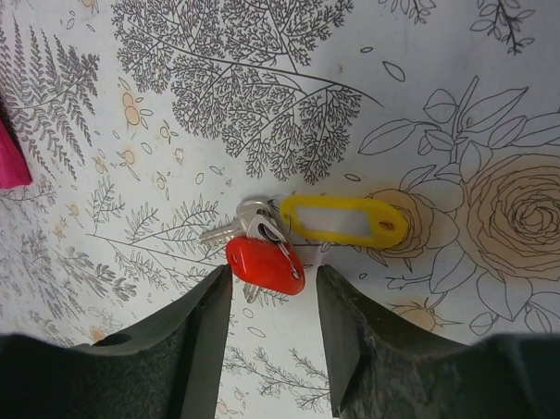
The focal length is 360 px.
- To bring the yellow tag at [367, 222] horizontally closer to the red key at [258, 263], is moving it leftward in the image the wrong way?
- No.
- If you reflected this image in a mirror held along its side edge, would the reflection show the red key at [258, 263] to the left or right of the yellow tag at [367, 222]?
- Right.
